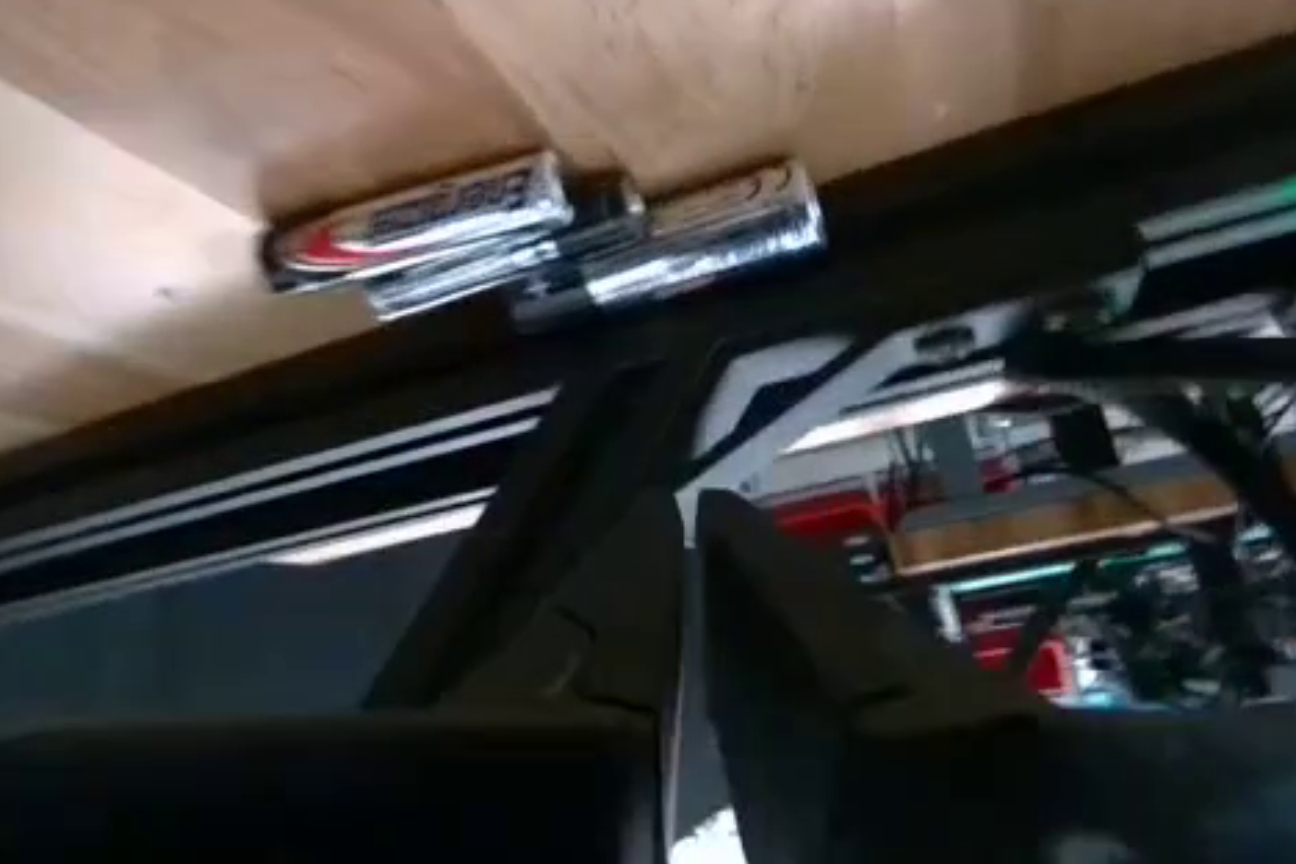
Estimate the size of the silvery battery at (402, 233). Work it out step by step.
Physical size ≈ 4.6 cm
Endpoints: (267, 271), (563, 188)
Size in the image = sqrt((563 - 267)^2 + (271 - 188)^2) = 307 px
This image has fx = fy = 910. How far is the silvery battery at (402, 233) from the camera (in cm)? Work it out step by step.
Distance from the camera = focal length * physical size / size in the image = 910 * 4.6 / 307 = 13.6 cm
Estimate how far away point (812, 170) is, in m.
0.14
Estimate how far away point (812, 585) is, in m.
0.08
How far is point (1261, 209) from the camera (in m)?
0.13
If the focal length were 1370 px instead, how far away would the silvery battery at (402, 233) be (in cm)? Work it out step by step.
Distance from the camera = focal length * physical size / size in the image = 1370 * 4.6 / 307 = 20.5 cm
